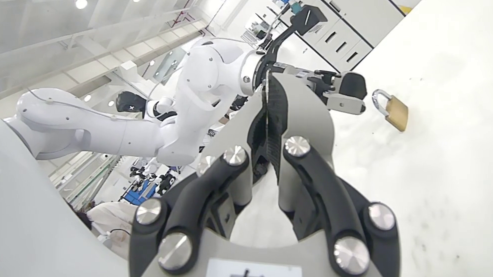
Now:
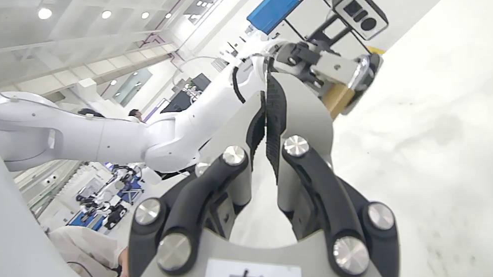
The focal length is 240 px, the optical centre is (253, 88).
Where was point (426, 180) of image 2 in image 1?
[425, 165]
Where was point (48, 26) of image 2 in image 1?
[86, 15]
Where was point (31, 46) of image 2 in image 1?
[73, 36]
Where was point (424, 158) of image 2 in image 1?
[428, 141]
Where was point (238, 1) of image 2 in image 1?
out of view
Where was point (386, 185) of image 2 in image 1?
[386, 167]
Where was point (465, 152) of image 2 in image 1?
[470, 136]
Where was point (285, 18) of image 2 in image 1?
out of view
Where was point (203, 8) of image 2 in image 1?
out of view
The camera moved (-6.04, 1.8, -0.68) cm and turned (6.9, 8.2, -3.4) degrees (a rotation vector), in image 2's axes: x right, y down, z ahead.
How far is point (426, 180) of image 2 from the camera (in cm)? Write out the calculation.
Match in image 1: (425, 165)
Lens distortion: too large to triangulate
Depth by eye: about 28.3 cm
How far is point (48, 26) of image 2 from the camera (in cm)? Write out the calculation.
Match in image 1: (86, 15)
Lens distortion: too large to triangulate
Depth by eye: about 397.8 cm
